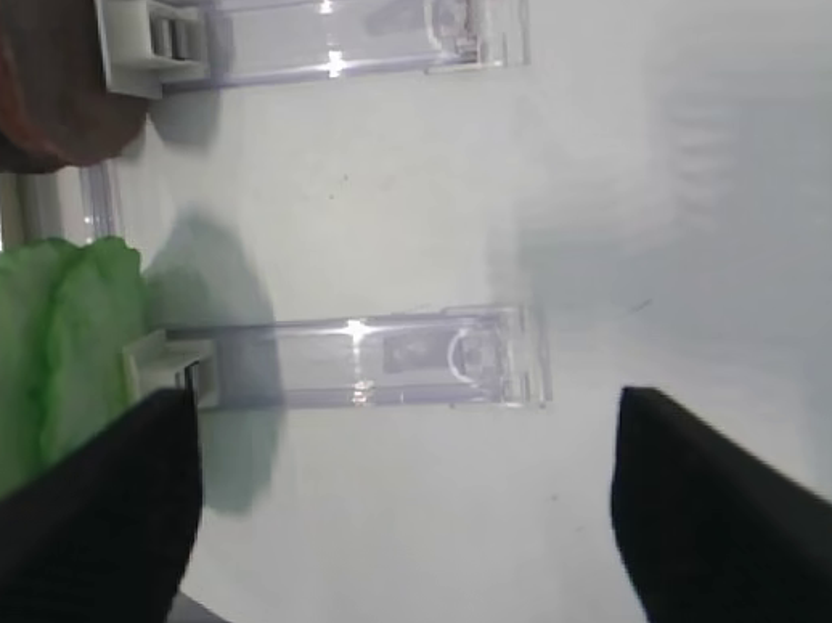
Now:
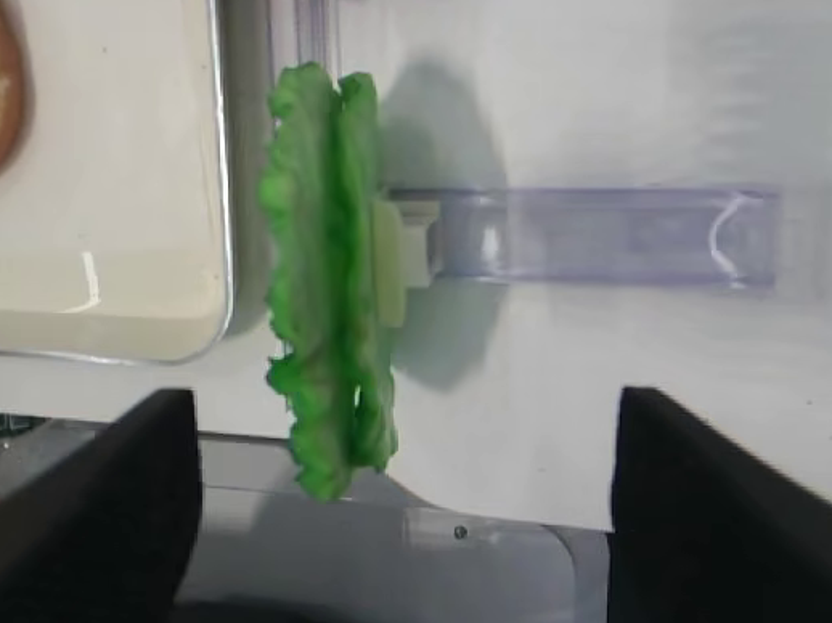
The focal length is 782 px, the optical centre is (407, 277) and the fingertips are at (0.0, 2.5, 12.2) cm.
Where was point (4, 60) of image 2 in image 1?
out of view
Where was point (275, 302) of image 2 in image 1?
out of view
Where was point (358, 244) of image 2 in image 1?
[54, 401]
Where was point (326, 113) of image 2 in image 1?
[49, 283]
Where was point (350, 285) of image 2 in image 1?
[43, 440]
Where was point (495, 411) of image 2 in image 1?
[287, 531]
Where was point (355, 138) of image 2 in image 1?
[75, 303]
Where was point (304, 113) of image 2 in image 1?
[4, 292]
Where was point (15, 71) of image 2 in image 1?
out of view
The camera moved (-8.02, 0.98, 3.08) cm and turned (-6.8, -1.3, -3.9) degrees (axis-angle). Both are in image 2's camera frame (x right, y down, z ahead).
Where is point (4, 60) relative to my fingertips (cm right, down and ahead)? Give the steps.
Same point in image 1: out of view, so can't triangulate
Estimated depth ≈ 29.2 cm
Right of the camera ≈ -14.9 cm
Down from the camera ≈ -8.0 cm
Offset = (right, down, depth) - fingertips = (-14.9, -8.0, 29.2) - (0.0, 2.5, 12.2) = (-14.9, -10.5, 17.0) cm
Between the fingers? no
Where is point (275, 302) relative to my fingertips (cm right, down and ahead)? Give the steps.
Same point in image 1: out of view, so can't triangulate
Estimated depth ≈ 16.2 cm
Right of the camera = (x - centre x) * depth / focal length = (275 - 407) * 16.2 / 782 = -2.7 cm
Down from the camera = (y - centre y) * depth / focal length = (302 - 277) * 16.2 / 782 = 0.5 cm
Offset = (right, down, depth) - fingertips = (-2.7, 0.5, 16.2) - (0.0, 2.5, 12.2) = (-2.7, -2.0, 4.0) cm
Between the fingers? no
